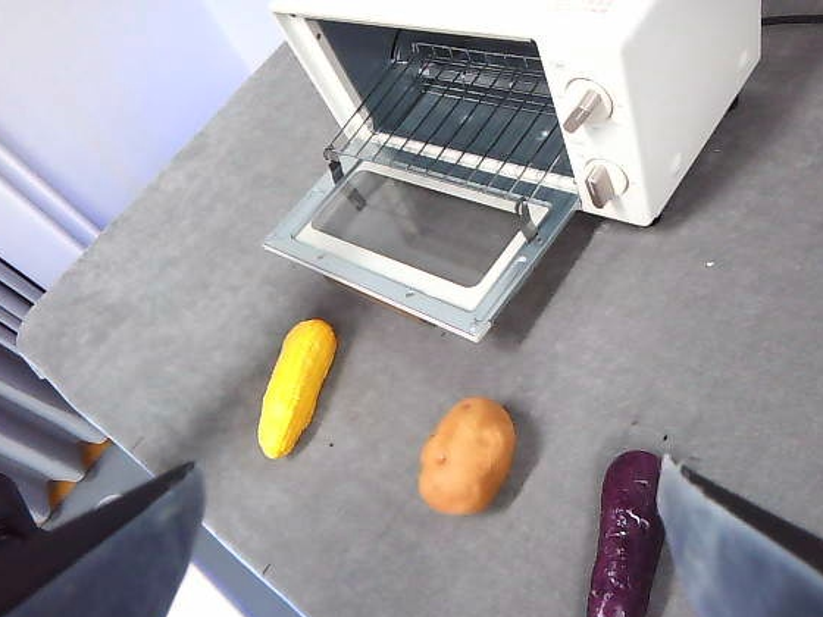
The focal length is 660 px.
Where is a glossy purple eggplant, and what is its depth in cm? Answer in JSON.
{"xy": [623, 564], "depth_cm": 41.1}
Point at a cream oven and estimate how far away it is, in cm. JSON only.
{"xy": [606, 87], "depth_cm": 44.1}
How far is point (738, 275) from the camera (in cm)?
52.2
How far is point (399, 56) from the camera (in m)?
0.71
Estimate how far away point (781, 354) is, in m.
0.48
